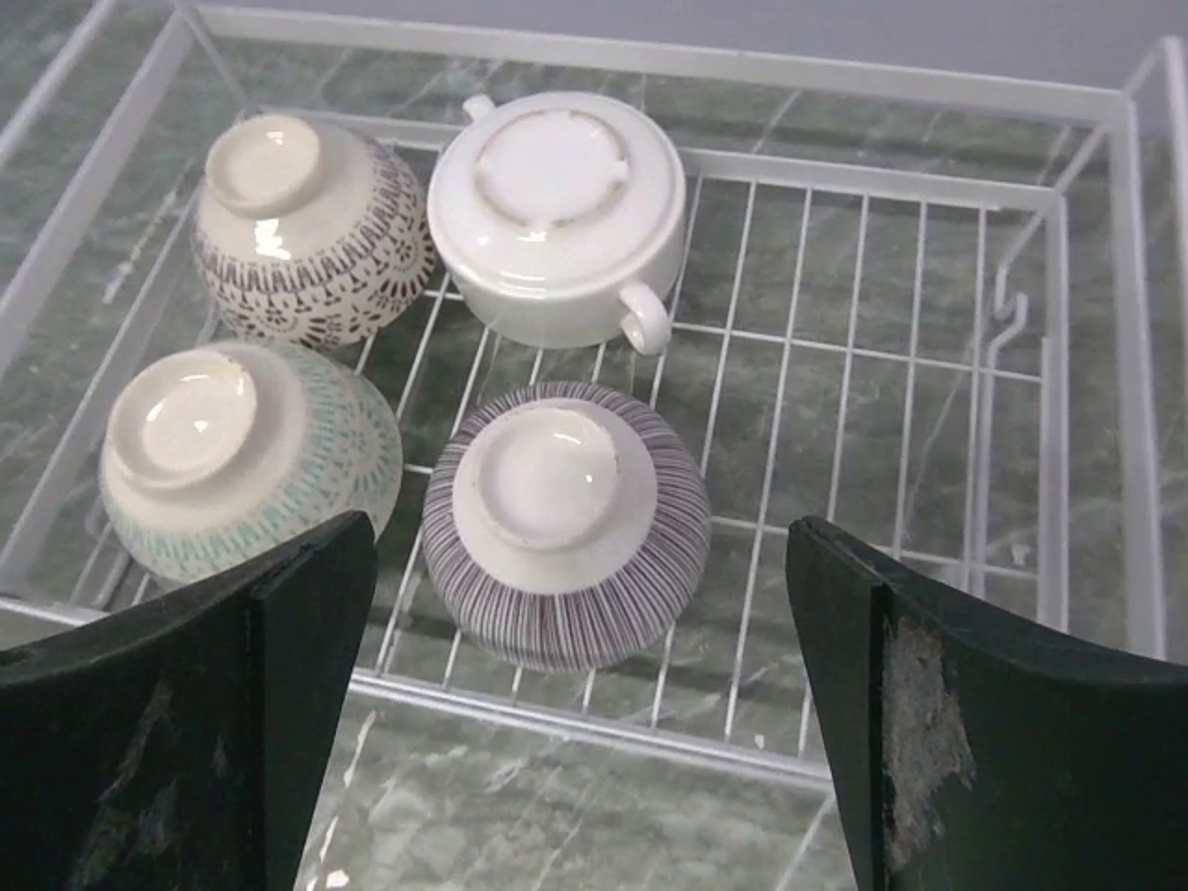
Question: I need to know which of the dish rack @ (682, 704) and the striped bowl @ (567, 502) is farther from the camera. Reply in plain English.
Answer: Of the dish rack @ (682, 704) and the striped bowl @ (567, 502), the camera is farther from the dish rack.

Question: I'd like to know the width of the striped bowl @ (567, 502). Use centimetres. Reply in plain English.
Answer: The true width of the striped bowl @ (567, 502) is 10 centimetres.

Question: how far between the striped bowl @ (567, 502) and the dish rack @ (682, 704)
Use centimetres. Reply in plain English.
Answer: The actual distance between the striped bowl @ (567, 502) and the dish rack @ (682, 704) is close to 12 centimetres.

